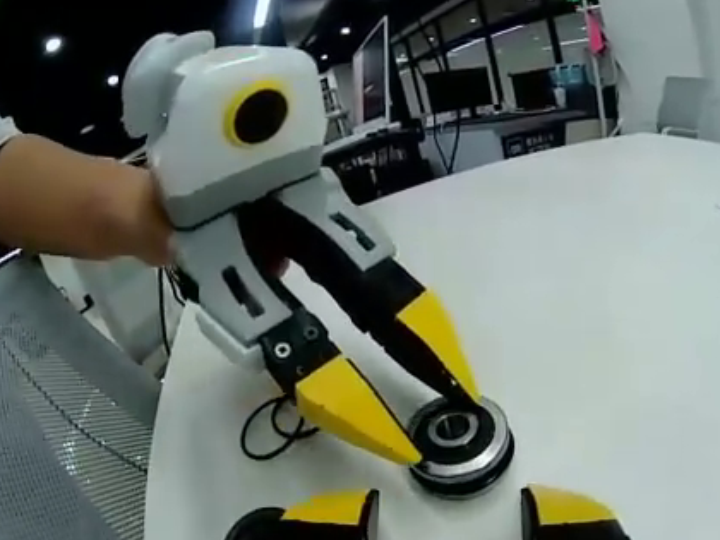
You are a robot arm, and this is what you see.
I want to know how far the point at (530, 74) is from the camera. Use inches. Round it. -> 106
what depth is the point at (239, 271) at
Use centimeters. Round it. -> 14
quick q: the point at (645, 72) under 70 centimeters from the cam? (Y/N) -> N
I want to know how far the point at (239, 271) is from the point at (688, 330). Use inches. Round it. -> 9
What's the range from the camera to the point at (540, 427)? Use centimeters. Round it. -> 12
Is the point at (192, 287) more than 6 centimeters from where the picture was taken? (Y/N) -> Y
